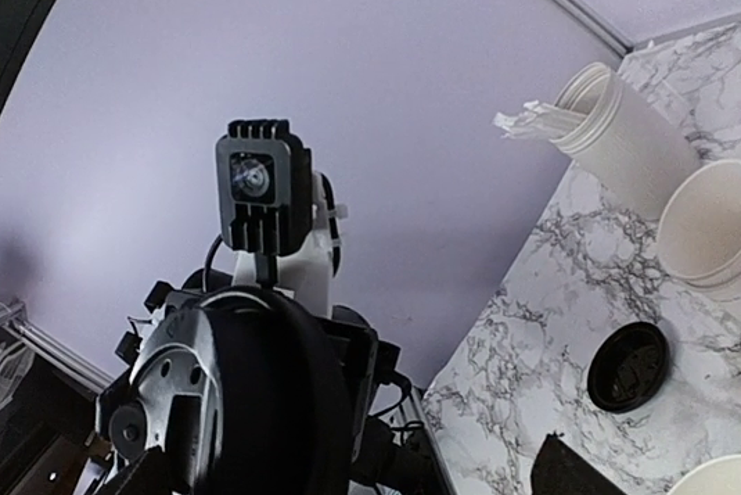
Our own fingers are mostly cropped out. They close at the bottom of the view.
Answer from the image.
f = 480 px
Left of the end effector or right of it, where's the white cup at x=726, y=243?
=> right
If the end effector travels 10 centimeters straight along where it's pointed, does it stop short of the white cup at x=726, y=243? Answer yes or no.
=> Yes.
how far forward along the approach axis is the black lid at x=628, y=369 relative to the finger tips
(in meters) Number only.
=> 0.224
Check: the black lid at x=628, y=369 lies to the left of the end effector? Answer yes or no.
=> No.
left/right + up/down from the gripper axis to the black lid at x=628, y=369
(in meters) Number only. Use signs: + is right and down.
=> [0.262, 0.193]
